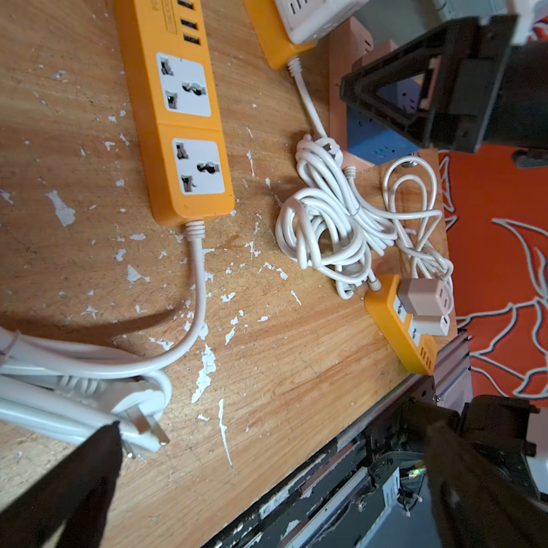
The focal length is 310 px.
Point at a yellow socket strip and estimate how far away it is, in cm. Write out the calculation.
Location: (162, 33)
Edge pixels: (133, 115), (216, 101)
Size in pixels = √((216 − 133)² + (115 − 101)²) = 84 px
Physical size ≈ 5.4 cm
Distance from the camera = focal length × physical size / size in pixels = 310 × 5.4 / 84 = 19.9 cm
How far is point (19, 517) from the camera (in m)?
0.062
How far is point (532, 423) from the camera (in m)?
0.309
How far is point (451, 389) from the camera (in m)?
0.539
